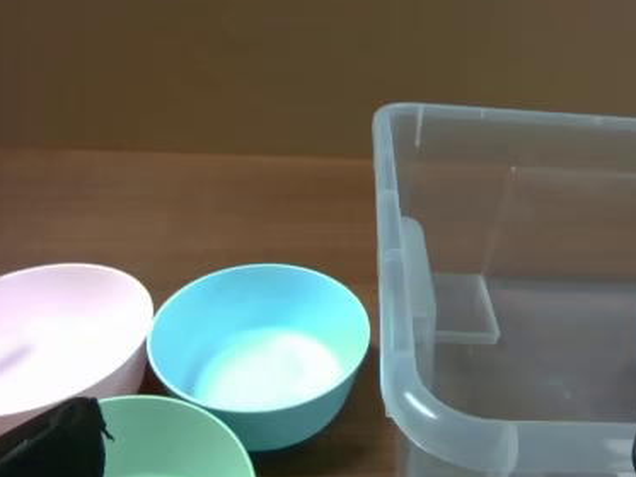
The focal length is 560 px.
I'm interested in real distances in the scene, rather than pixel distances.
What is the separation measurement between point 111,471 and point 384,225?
17.7 centimetres

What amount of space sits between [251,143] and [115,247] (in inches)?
8.28

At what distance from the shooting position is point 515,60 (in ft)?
1.822

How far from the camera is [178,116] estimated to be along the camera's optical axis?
23.75 inches

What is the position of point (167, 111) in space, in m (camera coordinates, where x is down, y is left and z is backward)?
(-0.134, 0.157, -0.600)

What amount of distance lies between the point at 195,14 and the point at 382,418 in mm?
426

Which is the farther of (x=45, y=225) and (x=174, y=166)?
(x=174, y=166)

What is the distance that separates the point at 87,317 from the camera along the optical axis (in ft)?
1.168

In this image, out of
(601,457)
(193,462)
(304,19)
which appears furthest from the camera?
(304,19)

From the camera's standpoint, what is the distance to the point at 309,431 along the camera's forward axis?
0.951ft

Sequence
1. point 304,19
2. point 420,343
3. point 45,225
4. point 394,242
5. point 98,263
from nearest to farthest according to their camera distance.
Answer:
point 420,343
point 394,242
point 98,263
point 45,225
point 304,19

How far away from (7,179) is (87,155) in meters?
0.081

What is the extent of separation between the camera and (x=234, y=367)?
0.344 m

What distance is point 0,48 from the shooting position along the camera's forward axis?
57.3cm

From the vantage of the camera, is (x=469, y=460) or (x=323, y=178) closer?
(x=469, y=460)

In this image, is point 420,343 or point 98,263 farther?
point 98,263

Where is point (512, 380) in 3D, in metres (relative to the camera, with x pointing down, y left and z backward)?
(0.088, -0.120, -0.333)

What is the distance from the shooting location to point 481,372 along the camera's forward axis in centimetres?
33.9

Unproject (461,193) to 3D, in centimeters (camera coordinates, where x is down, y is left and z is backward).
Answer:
(-3.2, -10.2, -38.5)

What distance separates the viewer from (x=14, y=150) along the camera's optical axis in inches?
24.60

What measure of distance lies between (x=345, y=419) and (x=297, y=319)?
0.258 ft

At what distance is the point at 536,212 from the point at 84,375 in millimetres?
315

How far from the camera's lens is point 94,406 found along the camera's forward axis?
0.099m
